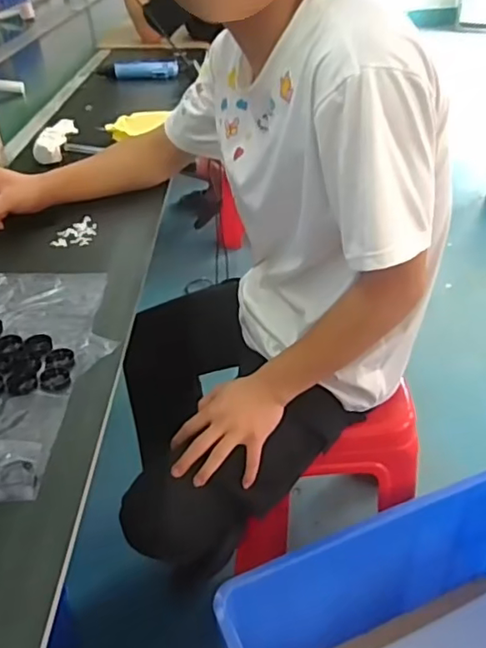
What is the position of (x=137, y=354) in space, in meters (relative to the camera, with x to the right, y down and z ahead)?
(-0.213, 0.063, 1.160)

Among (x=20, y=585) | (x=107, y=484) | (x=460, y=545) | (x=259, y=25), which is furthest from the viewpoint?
(x=107, y=484)

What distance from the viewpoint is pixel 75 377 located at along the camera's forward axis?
0.581 m

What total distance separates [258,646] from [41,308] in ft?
2.105

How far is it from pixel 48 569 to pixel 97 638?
0.848m

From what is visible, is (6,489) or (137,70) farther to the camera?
(137,70)

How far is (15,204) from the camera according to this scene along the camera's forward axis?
83.6 cm

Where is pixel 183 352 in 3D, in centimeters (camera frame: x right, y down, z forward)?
(-11.8, 5.8, 114.7)

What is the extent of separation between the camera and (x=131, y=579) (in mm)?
1196

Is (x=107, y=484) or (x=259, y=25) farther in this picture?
(x=107, y=484)

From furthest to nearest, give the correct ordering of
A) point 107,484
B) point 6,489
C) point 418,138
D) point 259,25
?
point 107,484 > point 259,25 > point 418,138 > point 6,489

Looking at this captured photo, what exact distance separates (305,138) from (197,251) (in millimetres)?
1793

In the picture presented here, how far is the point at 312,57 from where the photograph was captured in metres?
0.611

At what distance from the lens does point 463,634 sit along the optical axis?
1099 mm

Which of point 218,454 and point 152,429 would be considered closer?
point 218,454

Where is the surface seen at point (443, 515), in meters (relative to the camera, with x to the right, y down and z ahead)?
(0.356, 0.340, 1.003)

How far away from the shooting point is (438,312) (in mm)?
2032

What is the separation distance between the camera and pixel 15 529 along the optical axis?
0.431m

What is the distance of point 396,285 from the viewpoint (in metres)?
0.692

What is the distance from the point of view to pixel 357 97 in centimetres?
57.4

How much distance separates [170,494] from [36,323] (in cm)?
28.3

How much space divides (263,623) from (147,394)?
1.597 ft

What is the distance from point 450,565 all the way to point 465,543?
0.183 feet
